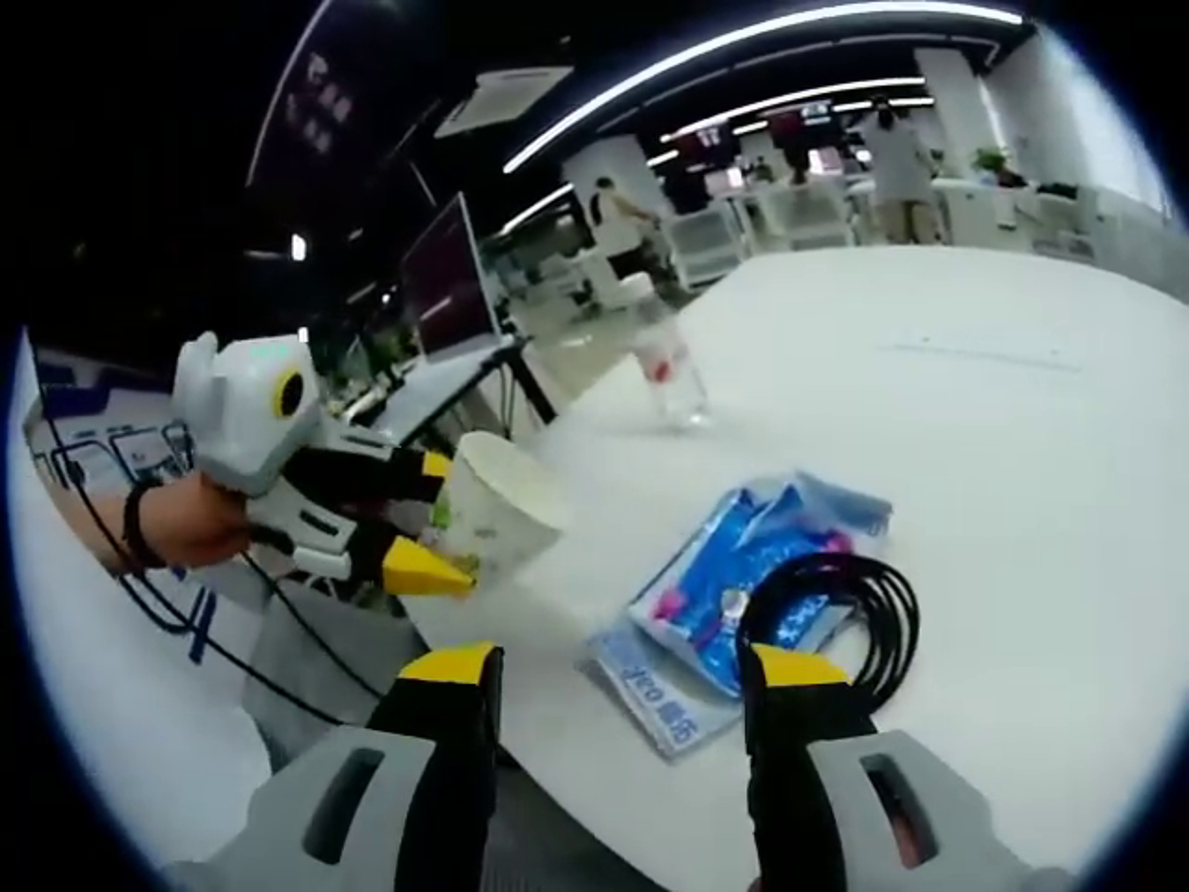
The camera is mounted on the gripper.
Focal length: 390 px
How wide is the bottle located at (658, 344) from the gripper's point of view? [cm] 5.3 cm
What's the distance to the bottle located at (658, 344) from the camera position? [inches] 15.2 in
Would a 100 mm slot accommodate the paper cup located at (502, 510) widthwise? yes
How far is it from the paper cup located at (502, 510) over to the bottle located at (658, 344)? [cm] 27.0 cm
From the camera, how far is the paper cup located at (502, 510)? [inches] 7.1 in
